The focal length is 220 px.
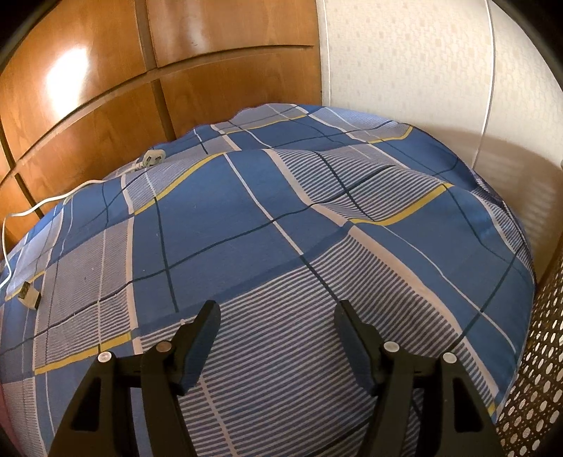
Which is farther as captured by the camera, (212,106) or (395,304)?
(212,106)

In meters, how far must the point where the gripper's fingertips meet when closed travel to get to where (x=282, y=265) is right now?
0.03

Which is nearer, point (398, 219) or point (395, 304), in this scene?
point (395, 304)

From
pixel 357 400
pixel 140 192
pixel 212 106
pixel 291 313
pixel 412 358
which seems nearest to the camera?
pixel 412 358

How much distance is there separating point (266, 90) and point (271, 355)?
50.6 cm

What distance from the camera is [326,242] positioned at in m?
0.15

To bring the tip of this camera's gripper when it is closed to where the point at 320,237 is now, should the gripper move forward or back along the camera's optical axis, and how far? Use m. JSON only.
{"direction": "forward", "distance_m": 0.029}

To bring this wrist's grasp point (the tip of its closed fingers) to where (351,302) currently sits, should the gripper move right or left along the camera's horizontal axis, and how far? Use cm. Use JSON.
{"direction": "right", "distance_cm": 4.4}

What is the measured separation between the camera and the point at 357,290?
12.4cm

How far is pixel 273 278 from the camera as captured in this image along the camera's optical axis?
14.2 cm

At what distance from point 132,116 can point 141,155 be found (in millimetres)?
88

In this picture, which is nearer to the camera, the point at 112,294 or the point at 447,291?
the point at 447,291

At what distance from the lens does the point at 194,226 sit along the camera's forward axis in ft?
0.61

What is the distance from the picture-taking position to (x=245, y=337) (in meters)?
0.12

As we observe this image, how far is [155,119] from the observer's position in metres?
0.33

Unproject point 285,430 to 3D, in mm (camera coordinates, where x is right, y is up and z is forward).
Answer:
(4, -90, 76)

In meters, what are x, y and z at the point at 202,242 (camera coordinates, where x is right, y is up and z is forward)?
(-0.062, 0.002, 0.171)

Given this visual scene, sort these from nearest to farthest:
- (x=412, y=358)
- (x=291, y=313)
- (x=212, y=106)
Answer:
(x=412, y=358) < (x=291, y=313) < (x=212, y=106)

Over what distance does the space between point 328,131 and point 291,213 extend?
216 millimetres

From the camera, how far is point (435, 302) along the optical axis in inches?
3.43

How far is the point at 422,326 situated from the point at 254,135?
0.34 m

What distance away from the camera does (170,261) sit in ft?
0.53

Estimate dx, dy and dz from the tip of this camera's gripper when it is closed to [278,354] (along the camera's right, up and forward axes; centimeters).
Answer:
(0.0, -2.2, -2.3)

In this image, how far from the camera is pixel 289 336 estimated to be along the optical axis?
4.46 inches

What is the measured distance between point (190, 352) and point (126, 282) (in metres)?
0.12

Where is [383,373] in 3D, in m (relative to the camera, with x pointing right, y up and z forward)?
(0.038, -0.046, 0.060)

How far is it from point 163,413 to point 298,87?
0.59 m
